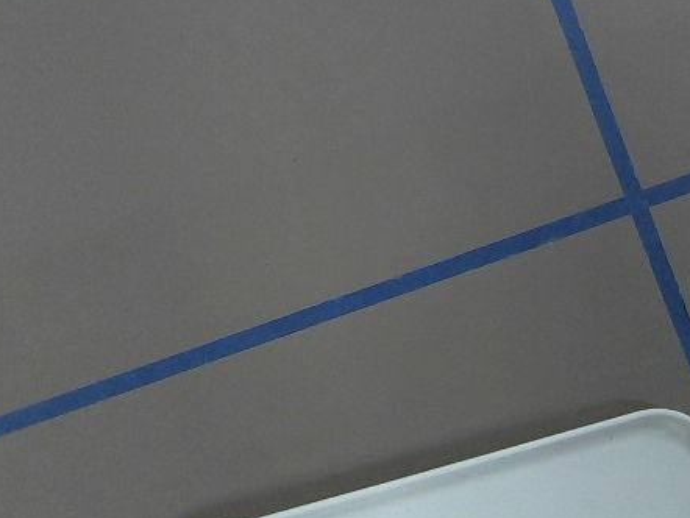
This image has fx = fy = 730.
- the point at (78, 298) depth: 39.5cm
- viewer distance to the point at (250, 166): 39.2cm
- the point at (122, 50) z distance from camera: 40.3cm
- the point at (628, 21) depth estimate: 38.2cm
